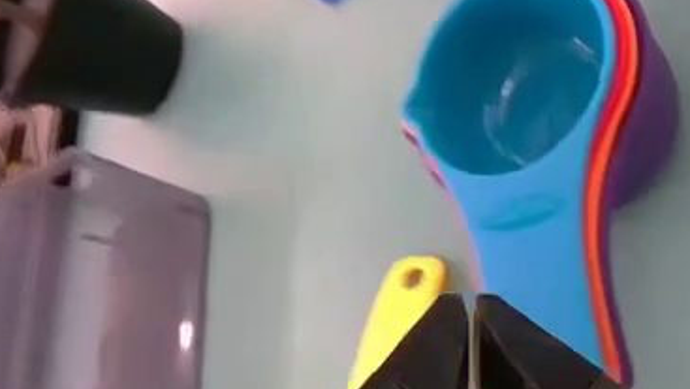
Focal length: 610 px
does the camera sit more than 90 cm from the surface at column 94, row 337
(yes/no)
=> No.
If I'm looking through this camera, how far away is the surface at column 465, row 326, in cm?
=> Approximately 8.9 cm.
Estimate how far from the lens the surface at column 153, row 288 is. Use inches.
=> Approximately 14.1 in.
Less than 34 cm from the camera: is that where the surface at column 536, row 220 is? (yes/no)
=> Yes.
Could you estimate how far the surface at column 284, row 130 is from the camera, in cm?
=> Approximately 35.9 cm.
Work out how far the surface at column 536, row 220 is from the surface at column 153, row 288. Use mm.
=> Approximately 256 mm.
